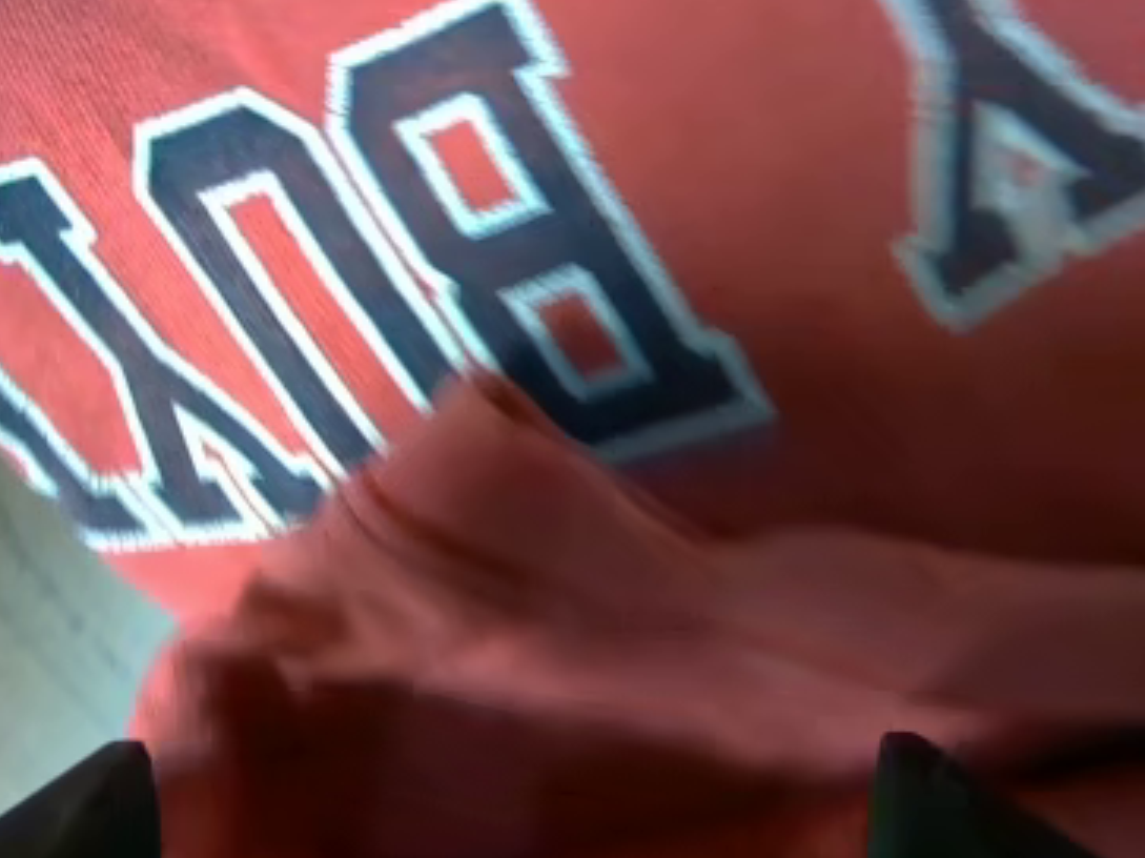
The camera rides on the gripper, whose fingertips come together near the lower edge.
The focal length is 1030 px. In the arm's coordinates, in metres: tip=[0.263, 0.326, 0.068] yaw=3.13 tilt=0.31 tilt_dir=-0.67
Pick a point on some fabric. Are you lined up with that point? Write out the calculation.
Fabric: at (525, 717)
Spot straight below the gripper: (565, 681)
Gap right in the image ≈ -0.005 m
Gap up in the image ≈ -0.006 m
Image right, in the arm's axes = (cos(yaw), sin(yaw)) = (cos(3.13), sin(3.13)) = (-1.000, 0.012)
Image up, in the arm's axes = (-sin(yaw), cos(yaw)) = (-0.012, -1.000)
Move = gap right × image right + gap up × image up = -0.005 × (-1.000, 0.012) + (-0.006) × (-0.012, -1.000) = (0.005, 0.006) m
Target = tip + move = (0.263, 0.326) + (0.005, 0.006) = (0.268, 0.332) m
Length of the move = √(0.005² + 0.006²) = 0.008 m
Lined up (within 0.02 m)? 0.008 < 0.02, so yes
